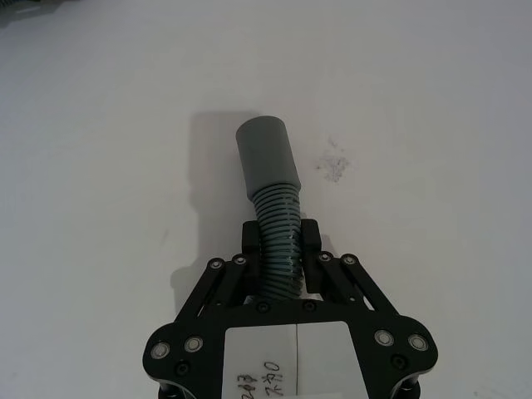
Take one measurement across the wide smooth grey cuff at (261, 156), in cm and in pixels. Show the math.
True size ≈ 2.8 cm
Edge pixels: (241, 161), (291, 149)
Apparent size = sqrt((291 - 241)^2 + (161 - 149)^2) = 51 px
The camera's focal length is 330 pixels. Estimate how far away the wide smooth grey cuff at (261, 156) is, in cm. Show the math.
Distance from the camera = focal length * true size / apparent size = 330 * 2.8 / 51 = 18.1 cm
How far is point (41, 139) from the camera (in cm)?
19.8
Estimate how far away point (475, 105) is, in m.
0.213
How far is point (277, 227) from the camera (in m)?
0.164
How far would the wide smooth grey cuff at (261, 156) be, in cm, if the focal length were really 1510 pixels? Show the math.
Distance from the camera = focal length * true size / apparent size = 1510 * 2.8 / 51 = 82.9 cm
